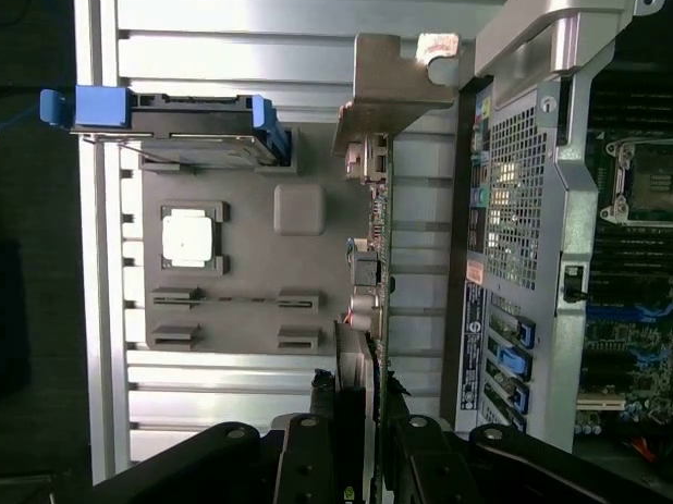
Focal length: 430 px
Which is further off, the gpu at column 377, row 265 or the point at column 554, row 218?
Farther: the point at column 554, row 218
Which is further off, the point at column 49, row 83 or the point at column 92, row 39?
Farther: the point at column 49, row 83
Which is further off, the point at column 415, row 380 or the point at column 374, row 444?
Farther: the point at column 415, row 380
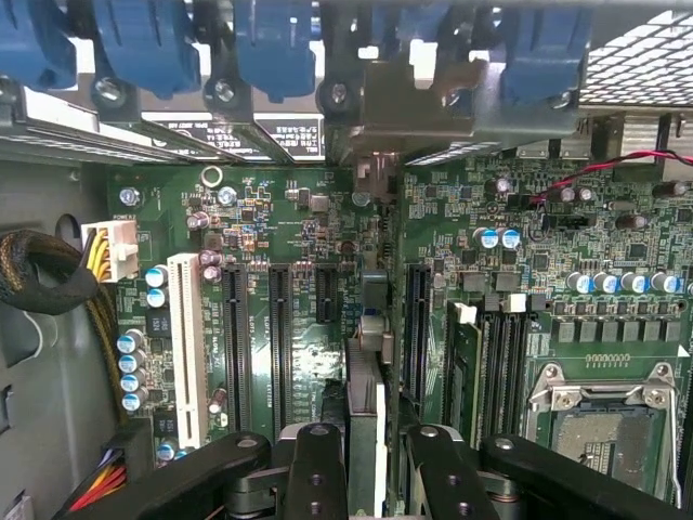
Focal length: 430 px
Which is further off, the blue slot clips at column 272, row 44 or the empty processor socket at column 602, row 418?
Farther: the empty processor socket
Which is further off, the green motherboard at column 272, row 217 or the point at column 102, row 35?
Farther: the green motherboard at column 272, row 217
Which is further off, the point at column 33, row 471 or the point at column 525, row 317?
Farther: the point at column 525, row 317
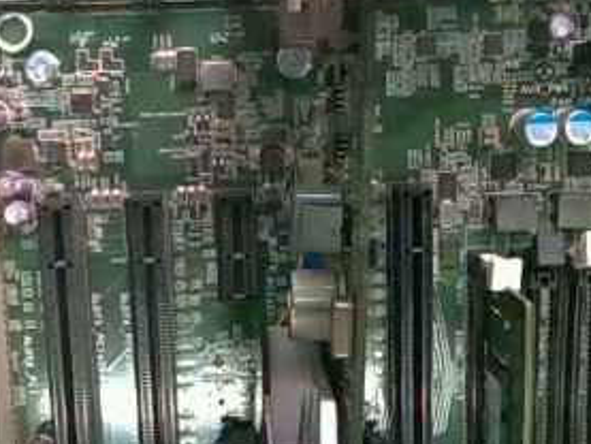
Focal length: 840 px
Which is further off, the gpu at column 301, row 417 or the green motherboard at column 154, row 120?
Farther: the green motherboard
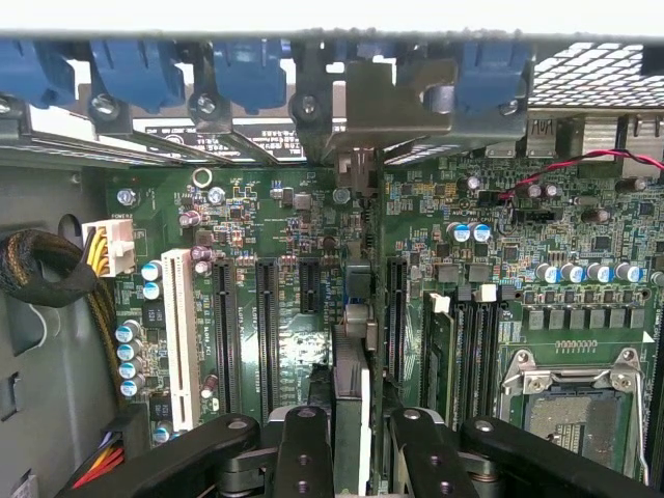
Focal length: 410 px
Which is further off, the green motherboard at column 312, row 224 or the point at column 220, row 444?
Farther: the green motherboard at column 312, row 224
